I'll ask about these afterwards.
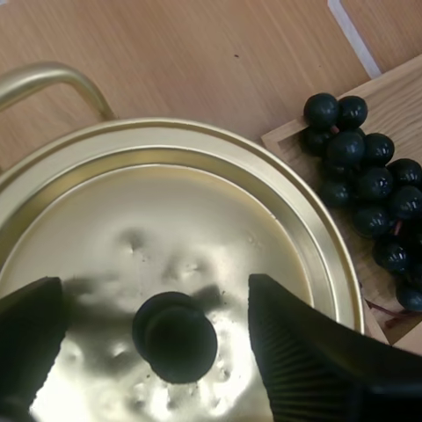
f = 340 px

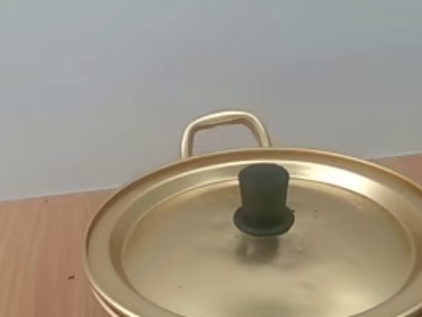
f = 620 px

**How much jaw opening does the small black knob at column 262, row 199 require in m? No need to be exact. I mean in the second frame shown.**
0.02 m

